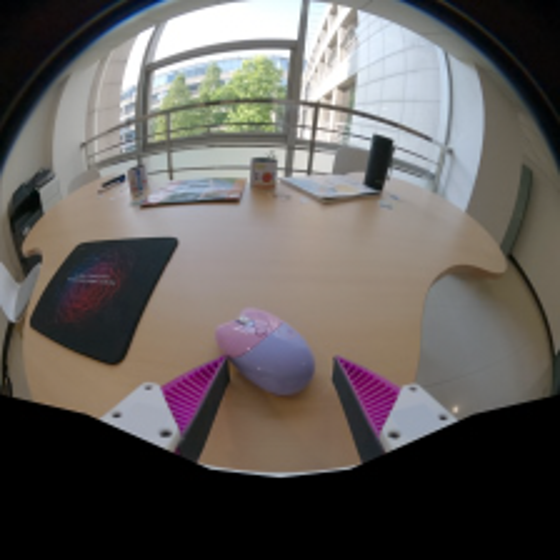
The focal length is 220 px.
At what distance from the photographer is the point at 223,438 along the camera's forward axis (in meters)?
0.14

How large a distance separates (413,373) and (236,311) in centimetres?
22.0

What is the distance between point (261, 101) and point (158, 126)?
1041 mm

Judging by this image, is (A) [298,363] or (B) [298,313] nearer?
(A) [298,363]

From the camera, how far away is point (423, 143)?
1.47m

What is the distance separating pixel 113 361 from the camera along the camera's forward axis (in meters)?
0.17

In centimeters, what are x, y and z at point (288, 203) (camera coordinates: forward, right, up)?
(50.2, 2.0, 18.0)

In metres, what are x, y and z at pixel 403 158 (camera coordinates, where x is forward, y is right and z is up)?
(1.642, 1.208, 1.181)

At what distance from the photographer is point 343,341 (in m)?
0.23

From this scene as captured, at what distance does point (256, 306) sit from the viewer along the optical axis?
10.16 inches

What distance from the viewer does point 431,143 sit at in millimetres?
1443

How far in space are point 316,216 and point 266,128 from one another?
162.1cm

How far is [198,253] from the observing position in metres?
0.33

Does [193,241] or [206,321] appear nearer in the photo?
[206,321]

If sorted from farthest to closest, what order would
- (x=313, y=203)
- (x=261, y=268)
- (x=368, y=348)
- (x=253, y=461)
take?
(x=313, y=203) → (x=261, y=268) → (x=368, y=348) → (x=253, y=461)

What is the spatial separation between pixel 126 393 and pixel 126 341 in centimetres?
6.6

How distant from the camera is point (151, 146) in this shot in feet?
5.24

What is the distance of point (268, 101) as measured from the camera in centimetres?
133.5

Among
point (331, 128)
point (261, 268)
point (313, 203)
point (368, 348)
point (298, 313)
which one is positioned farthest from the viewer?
point (331, 128)

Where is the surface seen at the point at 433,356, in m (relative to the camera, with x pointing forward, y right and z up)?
(1.032, 0.942, -0.473)

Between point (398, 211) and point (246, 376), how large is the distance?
62.0cm

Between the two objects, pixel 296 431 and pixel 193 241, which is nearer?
pixel 296 431

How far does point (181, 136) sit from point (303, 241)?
196.7cm
